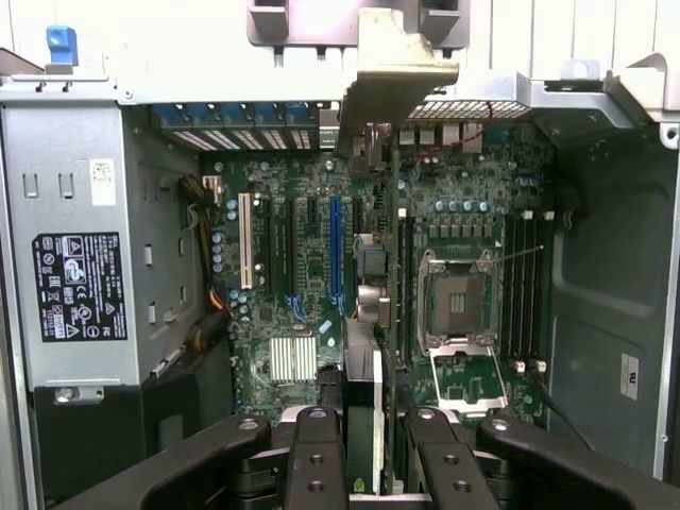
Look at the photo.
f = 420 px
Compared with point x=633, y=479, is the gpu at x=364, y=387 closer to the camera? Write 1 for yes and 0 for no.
0

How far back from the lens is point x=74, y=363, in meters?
0.248m.

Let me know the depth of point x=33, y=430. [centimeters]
25.2cm.

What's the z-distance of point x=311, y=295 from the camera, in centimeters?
39.4cm.

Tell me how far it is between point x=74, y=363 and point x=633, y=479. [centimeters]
27.4cm.

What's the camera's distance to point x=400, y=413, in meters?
0.117m.

